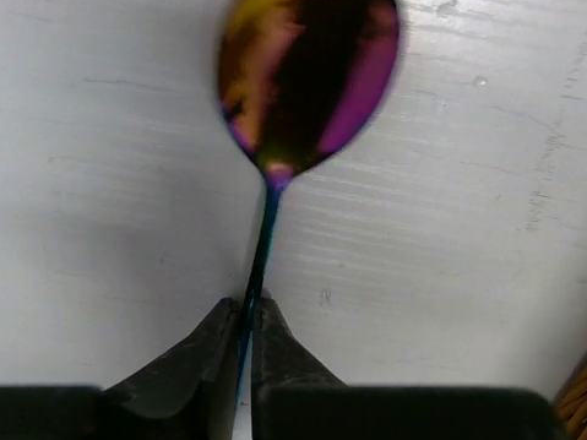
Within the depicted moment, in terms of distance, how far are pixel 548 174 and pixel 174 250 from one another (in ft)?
0.349

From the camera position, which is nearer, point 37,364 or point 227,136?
point 227,136

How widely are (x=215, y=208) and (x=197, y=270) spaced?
0.068 feet

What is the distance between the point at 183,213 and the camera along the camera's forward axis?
133mm

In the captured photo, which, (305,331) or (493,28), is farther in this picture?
(305,331)

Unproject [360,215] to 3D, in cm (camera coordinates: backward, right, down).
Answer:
(-13.8, 1.9, -0.1)

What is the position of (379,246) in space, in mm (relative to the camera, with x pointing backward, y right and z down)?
(-142, 25, 8)

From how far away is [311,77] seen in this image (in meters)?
0.116

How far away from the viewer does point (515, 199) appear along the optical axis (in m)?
0.139

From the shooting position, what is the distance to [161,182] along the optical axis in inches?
5.08

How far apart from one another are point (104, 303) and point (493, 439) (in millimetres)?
134

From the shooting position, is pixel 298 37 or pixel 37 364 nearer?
pixel 298 37

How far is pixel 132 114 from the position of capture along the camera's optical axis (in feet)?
0.398

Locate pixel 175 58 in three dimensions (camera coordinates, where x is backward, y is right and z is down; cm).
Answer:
(-11.7, -2.8, -3.9)

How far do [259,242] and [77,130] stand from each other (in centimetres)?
5.7

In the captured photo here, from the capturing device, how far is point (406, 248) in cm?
14.3

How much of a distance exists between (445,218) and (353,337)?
0.157 ft

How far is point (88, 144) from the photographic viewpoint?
0.405ft

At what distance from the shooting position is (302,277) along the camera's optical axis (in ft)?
0.475

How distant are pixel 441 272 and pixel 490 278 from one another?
0.052 feet

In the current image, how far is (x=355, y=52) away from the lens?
0.375 ft
